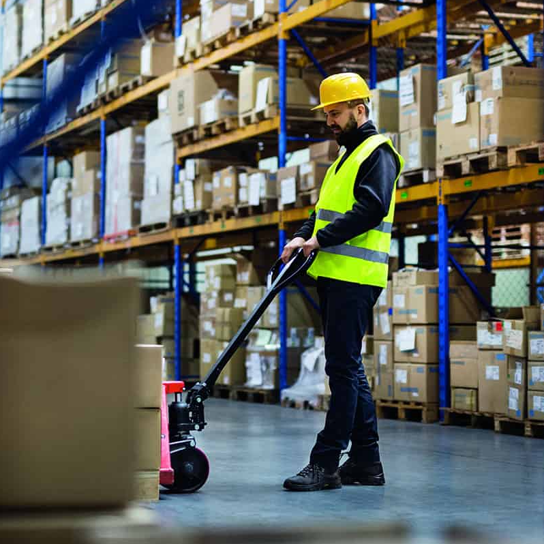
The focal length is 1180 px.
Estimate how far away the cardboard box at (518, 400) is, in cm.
812.5
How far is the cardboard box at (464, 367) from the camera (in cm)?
877.3
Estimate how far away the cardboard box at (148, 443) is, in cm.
487.1
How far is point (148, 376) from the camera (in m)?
4.809
